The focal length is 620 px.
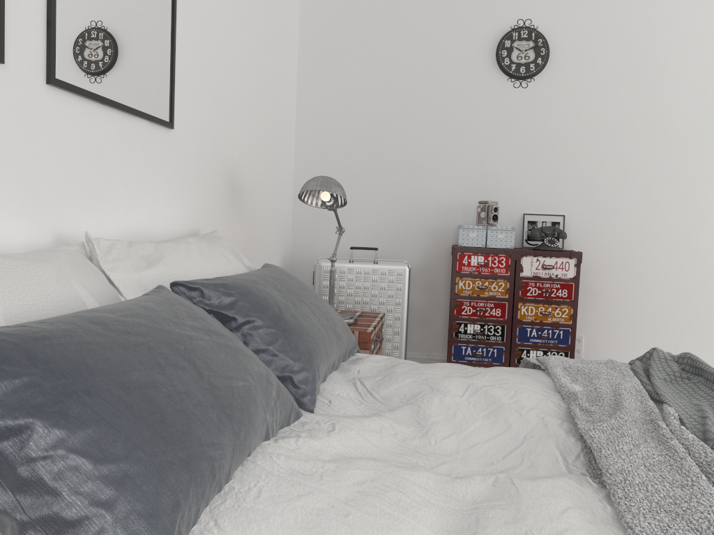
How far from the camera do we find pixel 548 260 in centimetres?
366

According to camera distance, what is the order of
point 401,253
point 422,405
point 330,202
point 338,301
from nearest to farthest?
1. point 422,405
2. point 330,202
3. point 338,301
4. point 401,253

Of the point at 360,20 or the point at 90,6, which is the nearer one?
the point at 90,6

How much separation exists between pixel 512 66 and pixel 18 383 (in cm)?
366

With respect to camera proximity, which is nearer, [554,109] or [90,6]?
[90,6]

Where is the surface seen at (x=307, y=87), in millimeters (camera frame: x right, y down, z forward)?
(-329, -1190, 4083)

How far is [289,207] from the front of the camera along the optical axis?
406cm

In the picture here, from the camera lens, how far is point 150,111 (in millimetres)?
2108

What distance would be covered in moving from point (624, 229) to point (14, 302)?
3.62 meters

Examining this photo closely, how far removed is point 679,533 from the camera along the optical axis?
1.00 metres

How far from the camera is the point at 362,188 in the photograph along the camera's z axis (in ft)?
13.4

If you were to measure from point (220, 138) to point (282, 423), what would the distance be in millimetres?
1751

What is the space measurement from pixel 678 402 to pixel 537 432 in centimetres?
49

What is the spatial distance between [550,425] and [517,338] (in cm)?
216

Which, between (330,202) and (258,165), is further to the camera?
(258,165)

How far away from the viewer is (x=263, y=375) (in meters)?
1.32

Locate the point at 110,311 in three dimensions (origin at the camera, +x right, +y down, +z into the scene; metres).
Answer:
(-0.44, 0.08, 1.11)

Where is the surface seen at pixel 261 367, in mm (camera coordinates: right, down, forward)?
(-207, 218, 1347)

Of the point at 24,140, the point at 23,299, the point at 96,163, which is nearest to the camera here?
the point at 23,299

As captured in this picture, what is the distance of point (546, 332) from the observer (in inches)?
145

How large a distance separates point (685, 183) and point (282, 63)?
8.41 ft

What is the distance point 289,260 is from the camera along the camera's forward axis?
4.13 metres

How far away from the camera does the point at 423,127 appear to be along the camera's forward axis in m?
3.99
